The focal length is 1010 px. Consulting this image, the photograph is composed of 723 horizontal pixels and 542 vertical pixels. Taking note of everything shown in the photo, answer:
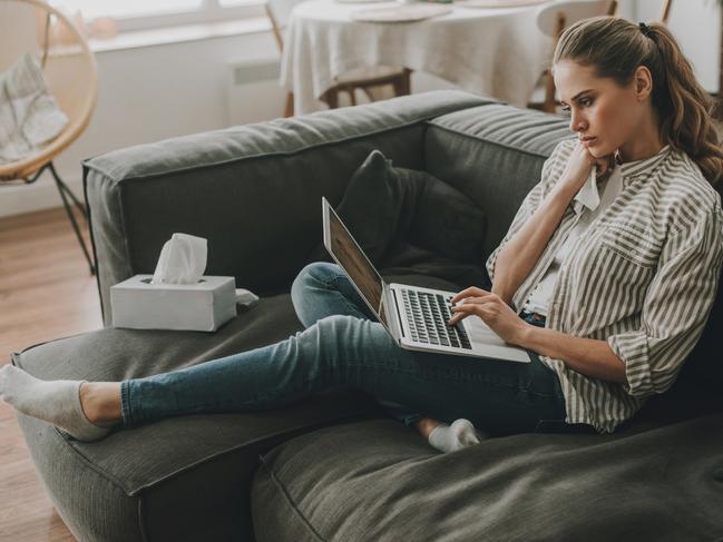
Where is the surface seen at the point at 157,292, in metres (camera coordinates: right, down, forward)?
(-0.42, 0.04, 2.12)

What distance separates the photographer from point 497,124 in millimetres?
2436

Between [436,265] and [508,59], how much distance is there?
1.79 metres

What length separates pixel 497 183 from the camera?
91.8 inches

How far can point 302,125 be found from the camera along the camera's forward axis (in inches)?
99.4

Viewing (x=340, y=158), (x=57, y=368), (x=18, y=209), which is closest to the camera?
(x=57, y=368)

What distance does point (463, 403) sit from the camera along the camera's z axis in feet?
5.63

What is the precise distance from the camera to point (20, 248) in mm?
3934

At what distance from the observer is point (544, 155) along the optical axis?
2.21 meters

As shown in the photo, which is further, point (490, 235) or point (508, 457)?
point (490, 235)

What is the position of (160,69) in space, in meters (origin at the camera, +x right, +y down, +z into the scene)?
(-0.91, -0.92, 4.63)

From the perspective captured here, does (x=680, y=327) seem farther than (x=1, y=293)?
No

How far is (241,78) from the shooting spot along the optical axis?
4805 millimetres

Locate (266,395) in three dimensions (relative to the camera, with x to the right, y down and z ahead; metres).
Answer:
(-0.17, 0.22, 1.79)

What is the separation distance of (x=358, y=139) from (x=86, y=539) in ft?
3.83

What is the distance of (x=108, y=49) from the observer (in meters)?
4.47

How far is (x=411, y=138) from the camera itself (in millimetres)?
2590

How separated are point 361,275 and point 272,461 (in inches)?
14.7

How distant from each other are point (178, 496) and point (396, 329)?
1.52ft

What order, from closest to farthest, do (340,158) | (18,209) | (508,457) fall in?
(508,457) < (340,158) < (18,209)

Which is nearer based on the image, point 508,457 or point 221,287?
point 508,457

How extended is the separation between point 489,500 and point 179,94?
3.60 metres

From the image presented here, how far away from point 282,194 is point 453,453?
3.24ft
